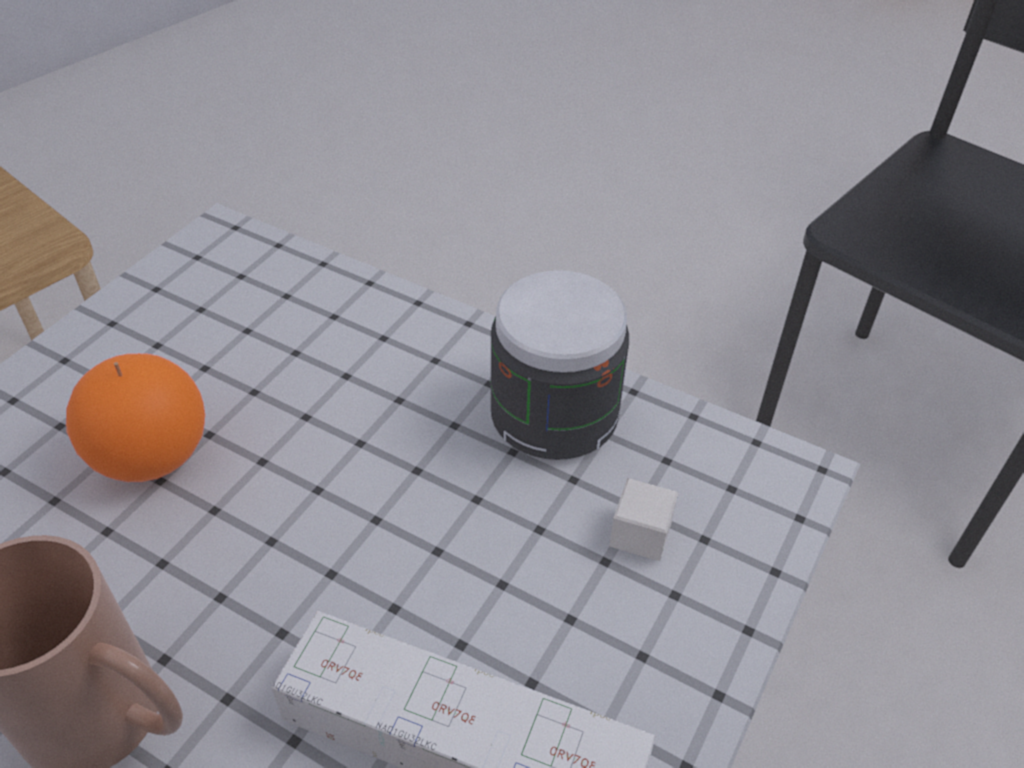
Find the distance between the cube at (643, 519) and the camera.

58.0 cm

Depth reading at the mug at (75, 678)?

44.7 cm

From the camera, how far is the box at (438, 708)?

49.0 cm

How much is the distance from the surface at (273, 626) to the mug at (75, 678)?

13.2 cm

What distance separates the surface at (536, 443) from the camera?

63.6 cm

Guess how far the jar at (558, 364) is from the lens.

58.6 cm

